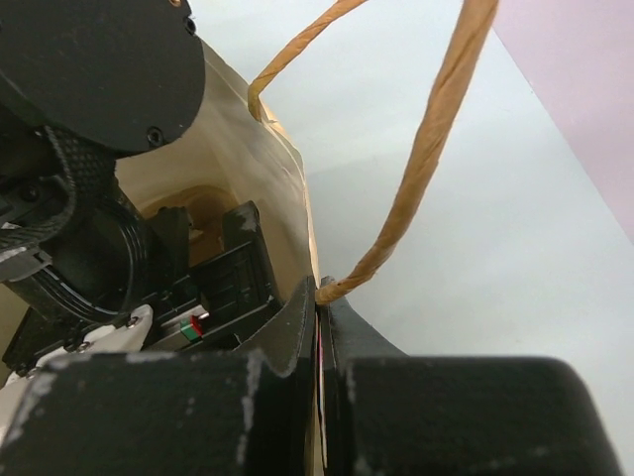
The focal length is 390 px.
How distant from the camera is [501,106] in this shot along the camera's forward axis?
1.599 ft

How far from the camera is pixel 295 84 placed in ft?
1.561

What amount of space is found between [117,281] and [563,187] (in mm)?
474

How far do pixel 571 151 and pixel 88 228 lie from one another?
0.514 m

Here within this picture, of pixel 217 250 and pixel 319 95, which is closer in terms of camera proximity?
pixel 217 250

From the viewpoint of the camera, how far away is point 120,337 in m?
0.150

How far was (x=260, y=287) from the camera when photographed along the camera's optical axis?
0.557 feet

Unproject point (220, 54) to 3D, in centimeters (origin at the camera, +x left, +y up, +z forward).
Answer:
(12.1, 21.6, 48.1)

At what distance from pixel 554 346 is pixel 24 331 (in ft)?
1.427

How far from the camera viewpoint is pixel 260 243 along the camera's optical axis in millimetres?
199

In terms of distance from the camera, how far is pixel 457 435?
1.23 inches

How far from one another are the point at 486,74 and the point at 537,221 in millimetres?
202

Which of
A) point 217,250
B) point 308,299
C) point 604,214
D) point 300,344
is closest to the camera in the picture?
point 300,344

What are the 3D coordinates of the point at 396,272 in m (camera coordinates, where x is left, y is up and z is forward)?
(-0.080, -0.041, 0.408)

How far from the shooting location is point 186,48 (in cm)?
11.1

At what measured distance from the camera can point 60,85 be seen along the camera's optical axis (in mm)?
85
